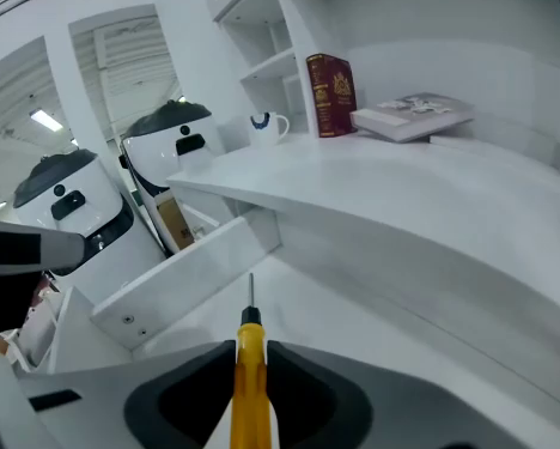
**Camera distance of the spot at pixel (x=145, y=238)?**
32.7 in.

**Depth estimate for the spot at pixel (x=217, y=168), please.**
14.8 in.

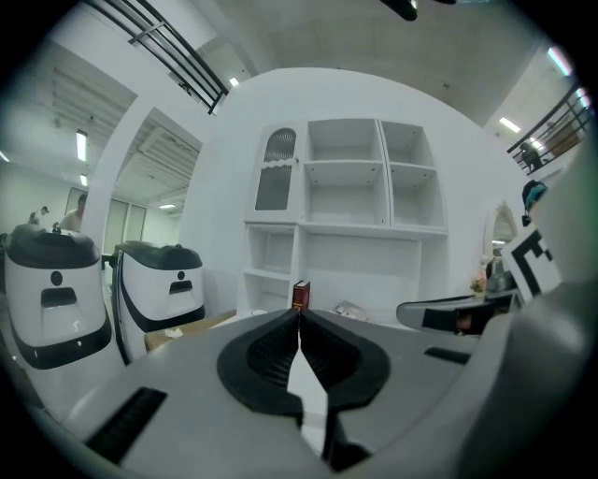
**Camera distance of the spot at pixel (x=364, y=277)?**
29.8 in.

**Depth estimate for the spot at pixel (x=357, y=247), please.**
31.0 in.

